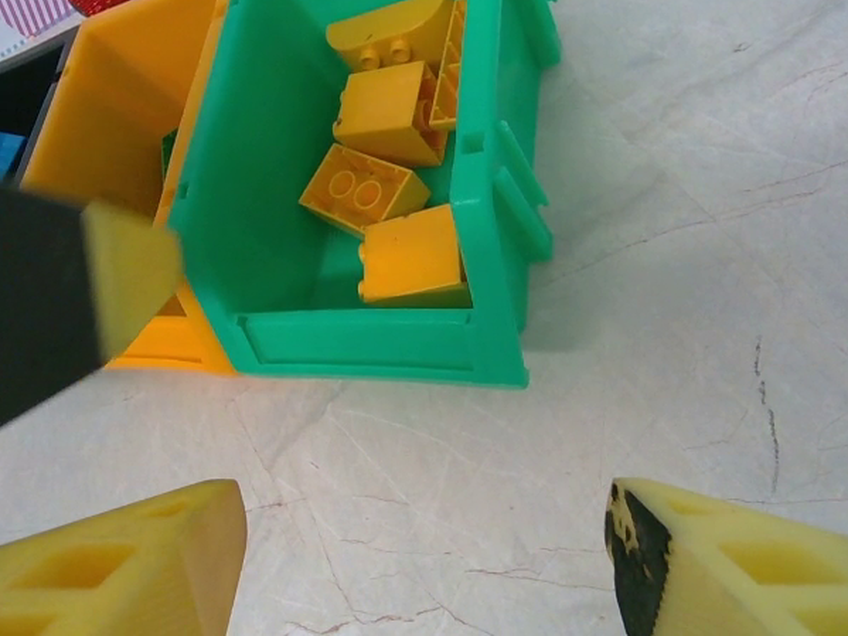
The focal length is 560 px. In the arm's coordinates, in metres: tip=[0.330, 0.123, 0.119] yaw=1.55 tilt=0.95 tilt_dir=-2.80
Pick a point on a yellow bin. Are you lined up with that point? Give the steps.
Yellow bin: pixel (130, 87)
Going straight down, the gripper lands at: (572, 518)
Gap right in the image ≈ -0.198 m
Gap up in the image ≈ 0.220 m
Image right, in the arm's axes = (cos(yaw), sin(yaw)) = (cos(1.55), sin(1.55)) = (0.021, 1.000)
Image up, in the arm's axes = (-sin(yaw), cos(yaw)) = (-1.000, 0.021)
Move = gap right * image right + gap up * image up = -0.198 * (0.021, 1.000) + 0.220 * (-1.000, 0.021) = (-0.224, -0.193) m
Target = tip + move = (0.330, 0.123) + (-0.224, -0.193) = (0.106, -0.070) m
Length of the move = sqrt((-0.224)^2 + (-0.193)^2) = 0.296 m
Lined up (within 0.02 m)? 0.296 >= 0.02, so no
